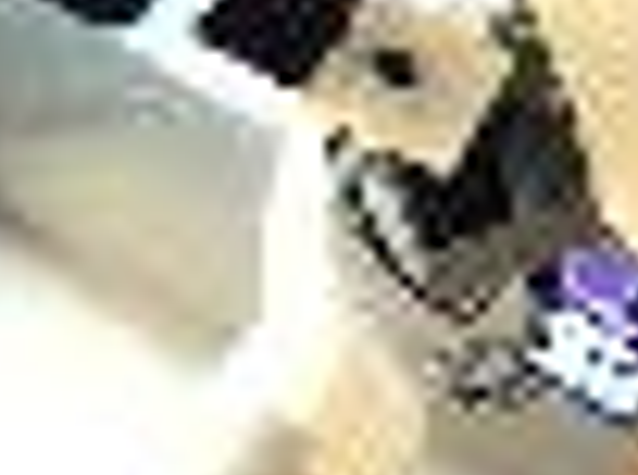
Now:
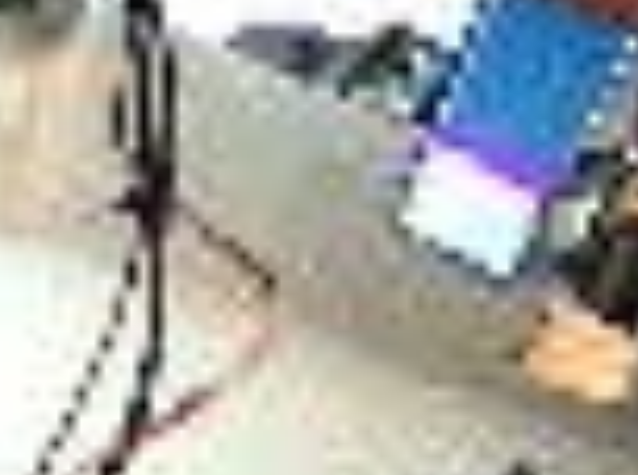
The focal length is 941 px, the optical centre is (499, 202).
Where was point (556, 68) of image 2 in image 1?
out of view
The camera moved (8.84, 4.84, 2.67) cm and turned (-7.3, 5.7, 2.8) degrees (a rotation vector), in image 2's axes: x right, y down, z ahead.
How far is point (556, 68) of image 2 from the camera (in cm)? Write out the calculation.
In image 1: out of view, so can't triangulate
Depth: about 208.7 cm
